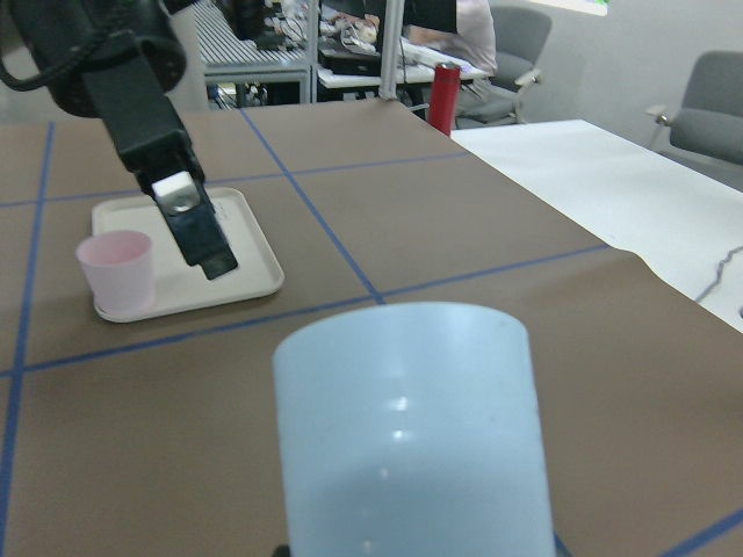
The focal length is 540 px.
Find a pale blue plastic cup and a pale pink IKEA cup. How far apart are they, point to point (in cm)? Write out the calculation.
Pale blue plastic cup: at (411, 434), depth ≈ 12.2 cm
Pale pink IKEA cup: at (114, 258), depth ≈ 55.2 cm
Offset across the image ≈ 28.0 cm
Depth offset = 55.2 - 12.2 = 43.0 cm
Distance = sqrt(offset across the image^2 + depth offset^2) = sqrt(28.0^2 + 43.0^2) = 51.3 cm
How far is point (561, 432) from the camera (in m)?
0.503
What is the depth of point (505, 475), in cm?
12.7
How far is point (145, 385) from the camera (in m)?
0.488
